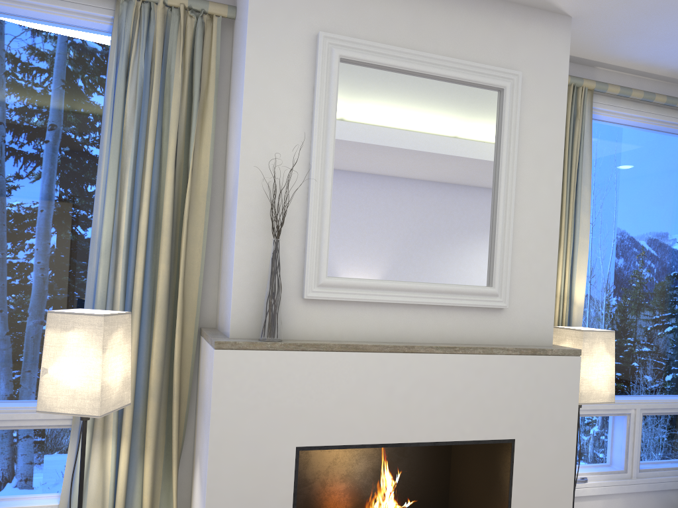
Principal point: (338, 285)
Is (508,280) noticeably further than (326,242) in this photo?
Yes

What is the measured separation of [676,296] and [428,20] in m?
2.13

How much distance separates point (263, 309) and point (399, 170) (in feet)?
2.39

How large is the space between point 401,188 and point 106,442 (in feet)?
4.73

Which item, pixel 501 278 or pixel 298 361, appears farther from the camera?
pixel 501 278

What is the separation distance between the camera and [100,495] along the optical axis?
218 centimetres

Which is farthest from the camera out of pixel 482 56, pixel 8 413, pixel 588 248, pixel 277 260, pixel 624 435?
pixel 624 435

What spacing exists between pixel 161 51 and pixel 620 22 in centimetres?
187

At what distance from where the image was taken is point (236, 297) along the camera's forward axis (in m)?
2.01

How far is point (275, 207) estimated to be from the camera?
2044 mm

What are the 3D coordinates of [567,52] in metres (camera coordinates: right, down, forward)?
(0.95, -0.96, 2.42)

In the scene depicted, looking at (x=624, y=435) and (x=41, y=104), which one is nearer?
(x=41, y=104)

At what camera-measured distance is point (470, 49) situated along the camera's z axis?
7.47 feet

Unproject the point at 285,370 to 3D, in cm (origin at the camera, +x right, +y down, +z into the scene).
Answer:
(-18, 28, 197)

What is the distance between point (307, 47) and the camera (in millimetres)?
2069

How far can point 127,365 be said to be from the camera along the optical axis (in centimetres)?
197

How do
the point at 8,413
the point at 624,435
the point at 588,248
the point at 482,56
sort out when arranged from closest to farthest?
the point at 8,413
the point at 482,56
the point at 588,248
the point at 624,435

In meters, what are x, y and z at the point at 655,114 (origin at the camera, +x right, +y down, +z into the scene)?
(1.65, -0.89, 3.06)

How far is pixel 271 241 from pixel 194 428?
0.85m

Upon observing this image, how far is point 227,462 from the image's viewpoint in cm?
191

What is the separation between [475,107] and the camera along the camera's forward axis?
2278 millimetres

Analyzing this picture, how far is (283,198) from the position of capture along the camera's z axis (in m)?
2.05

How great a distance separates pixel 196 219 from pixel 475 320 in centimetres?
116
